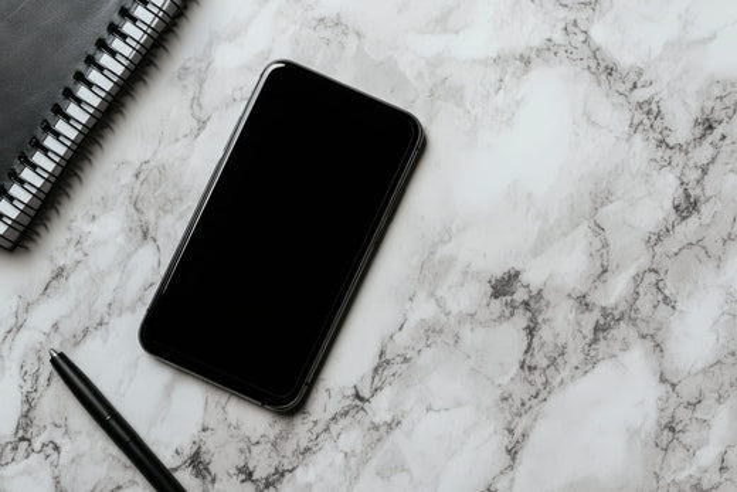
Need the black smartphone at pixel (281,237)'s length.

0.145 m

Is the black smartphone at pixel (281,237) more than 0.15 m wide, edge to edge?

no

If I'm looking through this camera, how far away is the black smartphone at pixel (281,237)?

0.569 m

